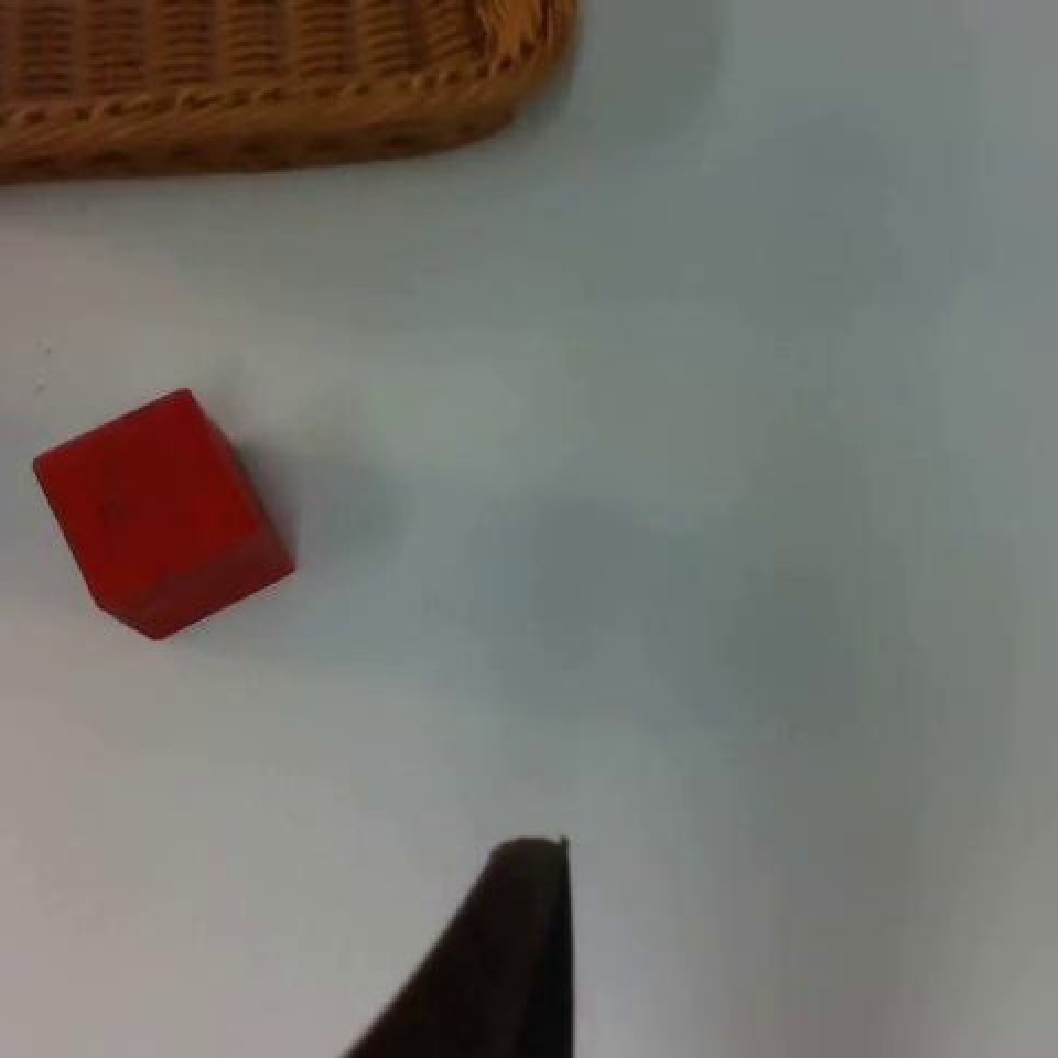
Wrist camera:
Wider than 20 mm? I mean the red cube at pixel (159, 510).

yes

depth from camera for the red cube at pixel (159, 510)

approximately 38 cm

